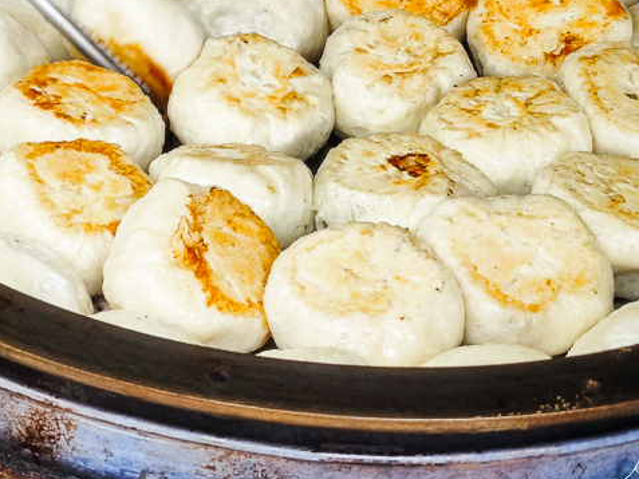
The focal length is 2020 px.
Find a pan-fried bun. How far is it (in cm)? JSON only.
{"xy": [520, 269], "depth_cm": 84.5}
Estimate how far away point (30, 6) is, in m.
1.009
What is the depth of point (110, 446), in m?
0.763
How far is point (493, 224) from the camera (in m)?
0.862
